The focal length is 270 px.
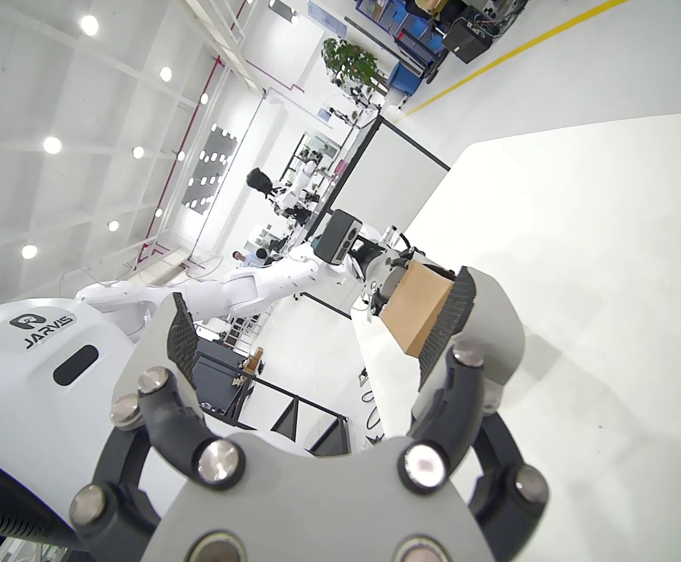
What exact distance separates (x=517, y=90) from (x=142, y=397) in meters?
2.568

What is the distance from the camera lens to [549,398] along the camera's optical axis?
287 mm

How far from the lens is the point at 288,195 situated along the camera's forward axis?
7.003 feet

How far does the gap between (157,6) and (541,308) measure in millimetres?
5337

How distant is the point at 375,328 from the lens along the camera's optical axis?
68.9cm

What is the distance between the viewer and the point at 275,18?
184.34 inches

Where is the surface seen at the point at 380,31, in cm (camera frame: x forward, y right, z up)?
(372.5, 56.6, 357.8)

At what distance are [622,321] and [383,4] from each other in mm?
4803

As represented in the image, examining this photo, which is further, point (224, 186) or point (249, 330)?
point (224, 186)

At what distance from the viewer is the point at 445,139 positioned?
8.210 feet

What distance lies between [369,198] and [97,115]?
4439 mm

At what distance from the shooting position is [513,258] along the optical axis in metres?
0.425

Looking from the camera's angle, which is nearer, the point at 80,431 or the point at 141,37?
the point at 80,431

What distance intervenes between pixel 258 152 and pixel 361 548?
20.100 ft

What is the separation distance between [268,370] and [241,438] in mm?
4311

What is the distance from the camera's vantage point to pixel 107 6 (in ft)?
8.548

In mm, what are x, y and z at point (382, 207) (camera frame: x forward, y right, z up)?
(1050, 151, 282)

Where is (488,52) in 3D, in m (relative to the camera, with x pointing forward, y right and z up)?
(2.595, 1.476, 2.279)

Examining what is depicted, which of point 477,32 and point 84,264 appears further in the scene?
point 84,264

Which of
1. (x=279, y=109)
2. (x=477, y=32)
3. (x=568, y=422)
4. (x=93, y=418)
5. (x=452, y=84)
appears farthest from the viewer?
(x=279, y=109)

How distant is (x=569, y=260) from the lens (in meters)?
0.344

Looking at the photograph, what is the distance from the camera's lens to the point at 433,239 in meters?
0.662

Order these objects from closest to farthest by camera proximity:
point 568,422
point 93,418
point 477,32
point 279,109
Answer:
point 568,422
point 93,418
point 477,32
point 279,109
